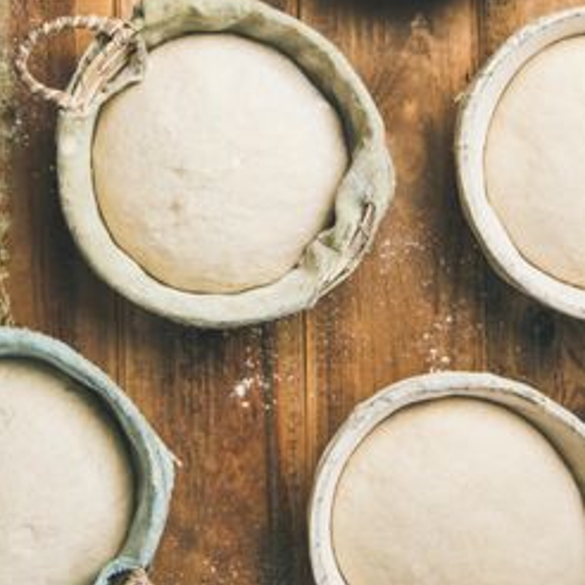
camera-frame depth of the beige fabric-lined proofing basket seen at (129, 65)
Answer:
119.1 centimetres
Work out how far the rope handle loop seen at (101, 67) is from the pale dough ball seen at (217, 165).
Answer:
9.8 centimetres
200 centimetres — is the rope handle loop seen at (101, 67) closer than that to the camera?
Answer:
yes
